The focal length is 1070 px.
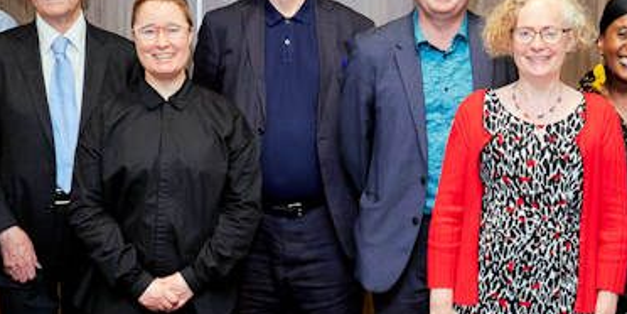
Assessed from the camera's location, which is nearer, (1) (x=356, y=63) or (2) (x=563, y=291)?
(2) (x=563, y=291)

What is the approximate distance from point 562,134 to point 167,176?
0.98 metres

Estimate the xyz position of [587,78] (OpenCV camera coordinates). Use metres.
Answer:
(0.77, -0.22, 2.95)

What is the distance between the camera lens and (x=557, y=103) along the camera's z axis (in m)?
2.62

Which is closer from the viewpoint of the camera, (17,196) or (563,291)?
(563,291)

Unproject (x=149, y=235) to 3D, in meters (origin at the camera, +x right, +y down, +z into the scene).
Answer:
(-0.41, 0.20, 2.74)

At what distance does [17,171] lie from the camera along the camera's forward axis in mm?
3112

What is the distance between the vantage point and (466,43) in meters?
3.12

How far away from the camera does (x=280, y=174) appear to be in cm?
327

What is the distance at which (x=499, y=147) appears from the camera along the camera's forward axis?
2.56m

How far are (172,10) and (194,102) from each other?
0.24 metres

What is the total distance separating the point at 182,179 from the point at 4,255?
0.70 metres

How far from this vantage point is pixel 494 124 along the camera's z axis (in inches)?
102

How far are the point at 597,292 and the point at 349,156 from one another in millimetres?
906

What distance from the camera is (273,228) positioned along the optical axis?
10.9 feet

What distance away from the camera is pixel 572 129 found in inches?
100

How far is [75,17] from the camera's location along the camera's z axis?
3.21 metres

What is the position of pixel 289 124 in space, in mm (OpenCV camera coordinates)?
(-72, -99, 3274)

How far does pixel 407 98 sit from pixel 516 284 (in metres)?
0.73

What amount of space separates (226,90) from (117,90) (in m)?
0.35

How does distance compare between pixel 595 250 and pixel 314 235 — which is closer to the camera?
pixel 595 250
